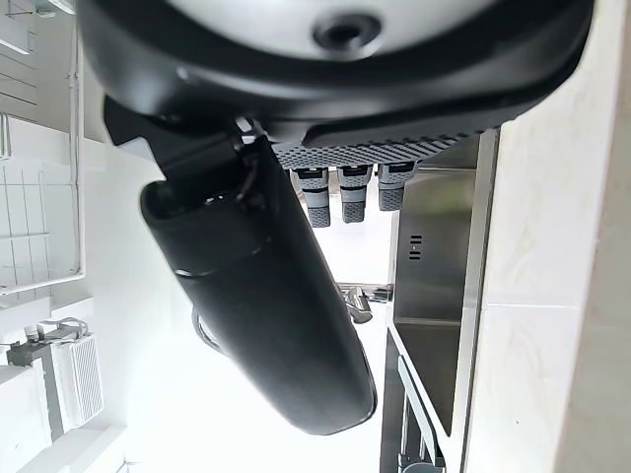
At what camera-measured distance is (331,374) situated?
0.08 m

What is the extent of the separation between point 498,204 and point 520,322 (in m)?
0.09

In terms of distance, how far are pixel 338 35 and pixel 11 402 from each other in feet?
6.58

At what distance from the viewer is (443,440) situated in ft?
0.94

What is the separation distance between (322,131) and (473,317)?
9.59 inches

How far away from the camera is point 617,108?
129 mm

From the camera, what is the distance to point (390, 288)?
551mm

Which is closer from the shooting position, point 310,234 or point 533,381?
point 310,234

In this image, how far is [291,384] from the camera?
0.08m

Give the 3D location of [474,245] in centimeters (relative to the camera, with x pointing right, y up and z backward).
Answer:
(13.4, 0.0, -24.9)

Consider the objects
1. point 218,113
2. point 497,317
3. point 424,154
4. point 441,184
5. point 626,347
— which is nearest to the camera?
point 218,113

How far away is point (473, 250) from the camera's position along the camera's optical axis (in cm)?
25.0

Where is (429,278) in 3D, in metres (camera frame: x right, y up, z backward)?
(0.203, -0.057, -0.525)

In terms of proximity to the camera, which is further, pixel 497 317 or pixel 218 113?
pixel 497 317

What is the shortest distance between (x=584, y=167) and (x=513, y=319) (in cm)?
10.0

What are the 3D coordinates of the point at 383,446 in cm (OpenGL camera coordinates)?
(14.5, -42.6, -63.1)

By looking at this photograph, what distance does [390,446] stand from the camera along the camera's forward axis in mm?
627

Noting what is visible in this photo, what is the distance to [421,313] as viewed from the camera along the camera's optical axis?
0.53 meters

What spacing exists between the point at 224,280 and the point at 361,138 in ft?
0.13

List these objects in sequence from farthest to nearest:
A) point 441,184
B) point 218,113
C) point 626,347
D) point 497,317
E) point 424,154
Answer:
point 441,184 → point 497,317 → point 626,347 → point 424,154 → point 218,113

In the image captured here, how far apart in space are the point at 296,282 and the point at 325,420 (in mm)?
48

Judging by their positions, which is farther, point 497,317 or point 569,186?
point 497,317

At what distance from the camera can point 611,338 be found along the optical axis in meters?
0.14
